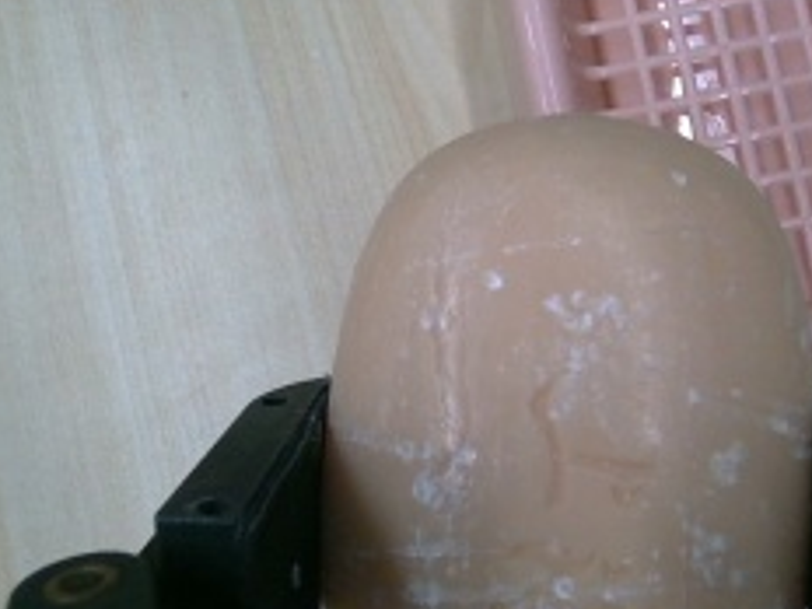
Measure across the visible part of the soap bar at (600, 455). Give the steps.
Physical span: about 5.1 cm
Endpoints: (327, 455), (810, 455)
Span in the image = 810 - 327 = 483 px
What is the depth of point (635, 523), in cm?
7.0
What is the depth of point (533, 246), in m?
0.073
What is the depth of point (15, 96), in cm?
18.0
